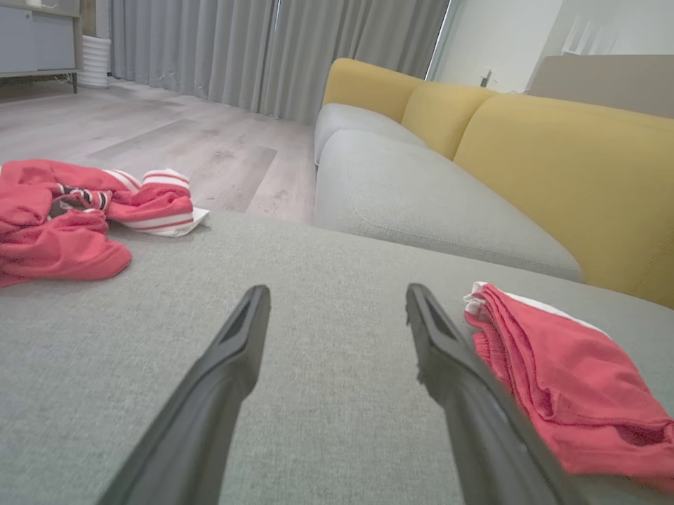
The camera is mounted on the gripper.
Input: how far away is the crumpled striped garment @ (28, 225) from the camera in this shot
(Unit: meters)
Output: Its depth is about 0.252 m.
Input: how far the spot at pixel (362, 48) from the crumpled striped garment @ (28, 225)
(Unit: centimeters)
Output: approx 371.4 cm
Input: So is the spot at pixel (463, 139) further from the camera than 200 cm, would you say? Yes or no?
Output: no
